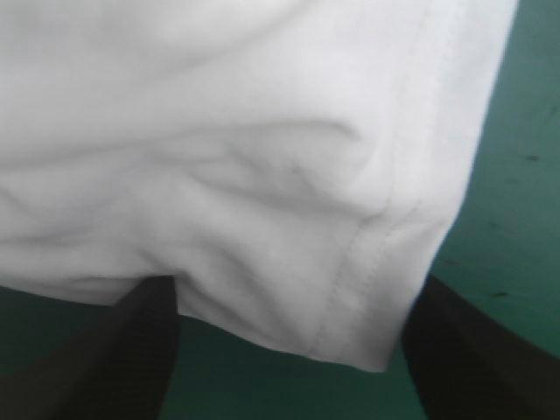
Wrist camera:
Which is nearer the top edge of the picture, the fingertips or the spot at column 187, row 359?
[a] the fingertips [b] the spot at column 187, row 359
a

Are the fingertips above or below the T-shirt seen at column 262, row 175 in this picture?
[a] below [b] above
a

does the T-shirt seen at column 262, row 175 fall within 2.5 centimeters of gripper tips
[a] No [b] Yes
a

